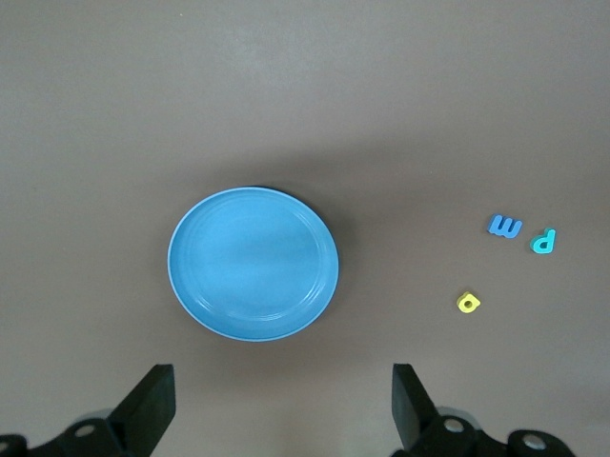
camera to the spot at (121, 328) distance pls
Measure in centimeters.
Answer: The camera is 47.5 cm from the spot at (121, 328).
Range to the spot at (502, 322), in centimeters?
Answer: 49.3 cm, roughly.
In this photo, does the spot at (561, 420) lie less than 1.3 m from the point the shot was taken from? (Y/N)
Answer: Y
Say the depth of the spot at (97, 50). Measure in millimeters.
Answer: That's 368 mm.
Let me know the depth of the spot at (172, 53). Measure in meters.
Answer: It's about 0.371 m away.
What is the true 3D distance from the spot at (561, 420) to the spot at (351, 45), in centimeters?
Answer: 61.4 cm
